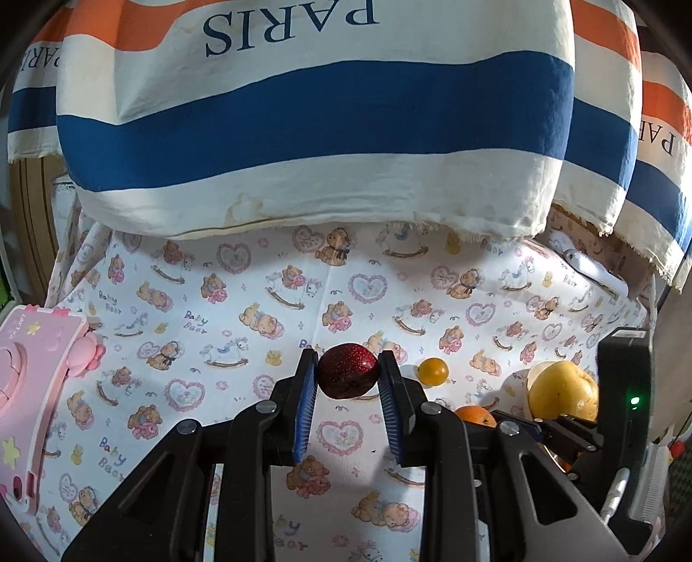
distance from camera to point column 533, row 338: 0.281 meters
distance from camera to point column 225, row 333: 0.247 meters
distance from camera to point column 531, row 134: 0.093 meters
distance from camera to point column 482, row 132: 0.111 meters
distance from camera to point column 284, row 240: 0.231 meters
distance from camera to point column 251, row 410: 0.073 meters
